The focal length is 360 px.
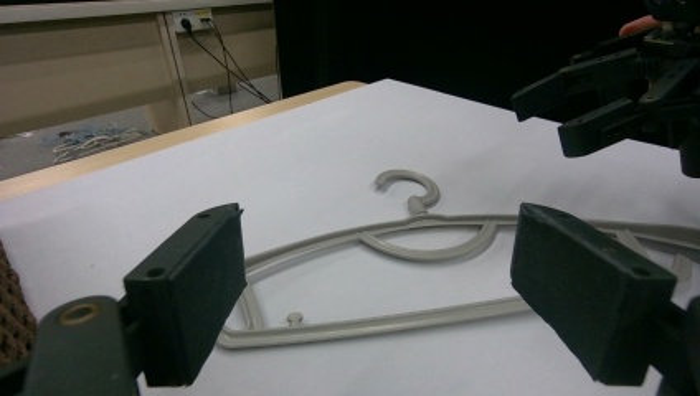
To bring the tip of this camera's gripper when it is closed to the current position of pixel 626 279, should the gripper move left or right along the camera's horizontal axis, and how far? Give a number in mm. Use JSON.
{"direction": "right", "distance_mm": 40}

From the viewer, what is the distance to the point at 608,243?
0.242ft

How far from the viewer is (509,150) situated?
44.0 cm

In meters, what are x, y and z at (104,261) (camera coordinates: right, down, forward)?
(-0.186, 0.049, 0.271)

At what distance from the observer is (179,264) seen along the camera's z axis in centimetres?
6.8

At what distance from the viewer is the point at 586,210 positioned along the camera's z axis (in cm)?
33.7

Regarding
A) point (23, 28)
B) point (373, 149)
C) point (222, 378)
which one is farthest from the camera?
point (23, 28)

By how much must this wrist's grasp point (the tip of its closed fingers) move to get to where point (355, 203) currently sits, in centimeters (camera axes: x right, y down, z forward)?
(-0.4, 0.0, 22.8)

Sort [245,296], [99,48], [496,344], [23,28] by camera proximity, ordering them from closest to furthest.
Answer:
[496,344] → [245,296] → [23,28] → [99,48]

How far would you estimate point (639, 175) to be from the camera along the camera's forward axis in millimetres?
394

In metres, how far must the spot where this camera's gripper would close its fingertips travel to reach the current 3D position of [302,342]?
0.136

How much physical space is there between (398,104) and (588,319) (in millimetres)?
531

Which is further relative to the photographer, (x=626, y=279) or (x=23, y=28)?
(x=23, y=28)

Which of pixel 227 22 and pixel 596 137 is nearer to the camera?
pixel 596 137

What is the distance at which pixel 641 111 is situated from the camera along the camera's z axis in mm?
208

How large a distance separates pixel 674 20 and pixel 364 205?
256 mm

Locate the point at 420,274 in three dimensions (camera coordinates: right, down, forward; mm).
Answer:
(53, 58, 265)

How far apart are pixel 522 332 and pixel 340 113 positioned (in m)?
0.397

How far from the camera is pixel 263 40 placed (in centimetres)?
160.6

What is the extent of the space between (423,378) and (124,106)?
5.349ft

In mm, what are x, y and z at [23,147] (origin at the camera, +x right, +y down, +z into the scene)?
(-1657, -252, 1810)

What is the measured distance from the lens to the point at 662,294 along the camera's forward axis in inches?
2.50

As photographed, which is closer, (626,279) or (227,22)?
(626,279)

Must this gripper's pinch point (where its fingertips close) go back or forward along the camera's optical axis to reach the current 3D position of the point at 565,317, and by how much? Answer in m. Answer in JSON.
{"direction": "back", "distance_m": 0.033}

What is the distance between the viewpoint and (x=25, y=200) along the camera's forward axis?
1.106 ft

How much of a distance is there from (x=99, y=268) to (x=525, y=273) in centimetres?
29.1

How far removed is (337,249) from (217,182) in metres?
0.162
